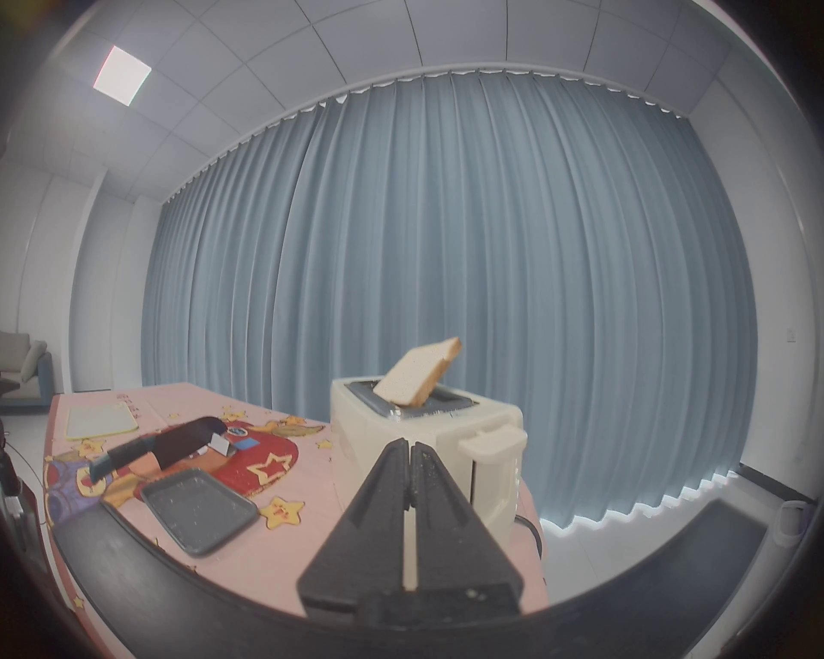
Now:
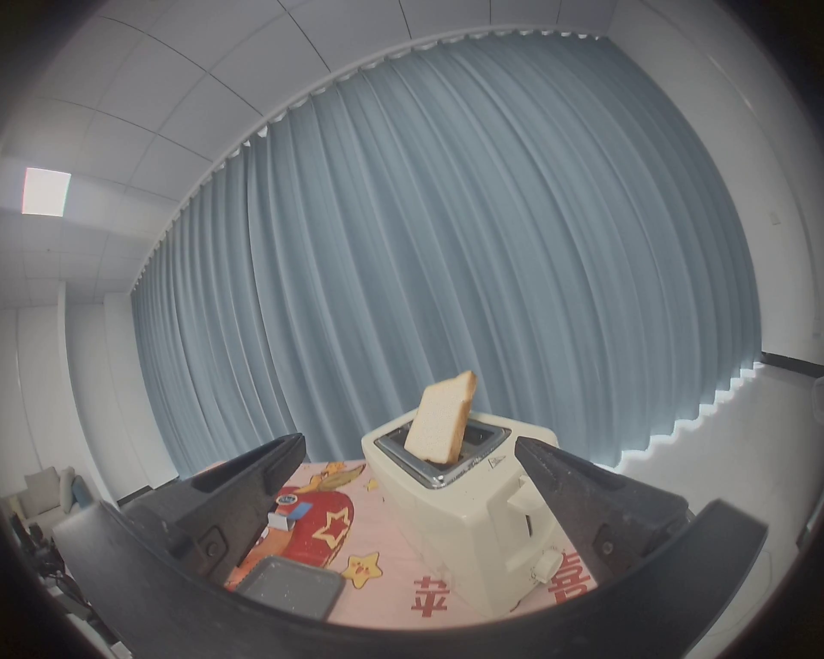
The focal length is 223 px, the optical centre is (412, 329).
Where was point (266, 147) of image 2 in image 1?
[339, 114]
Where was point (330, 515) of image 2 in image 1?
[272, 456]
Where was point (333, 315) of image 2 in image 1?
[345, 287]
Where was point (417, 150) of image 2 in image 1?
[475, 165]
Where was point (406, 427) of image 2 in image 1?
[379, 380]
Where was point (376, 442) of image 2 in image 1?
[347, 385]
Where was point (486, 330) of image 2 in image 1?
[483, 349]
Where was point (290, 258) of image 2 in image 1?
[325, 223]
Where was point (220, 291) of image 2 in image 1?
[248, 230]
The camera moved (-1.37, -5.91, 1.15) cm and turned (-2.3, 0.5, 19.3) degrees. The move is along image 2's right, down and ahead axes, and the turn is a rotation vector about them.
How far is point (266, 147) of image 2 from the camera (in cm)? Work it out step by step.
Same point in image 1: (339, 114)
Lens distortion: too large to triangulate
Estimated depth ~ 109.1 cm
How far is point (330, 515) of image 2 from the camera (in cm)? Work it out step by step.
Same point in image 1: (272, 456)
Lens distortion: too large to triangulate
Estimated depth ~ 31.7 cm
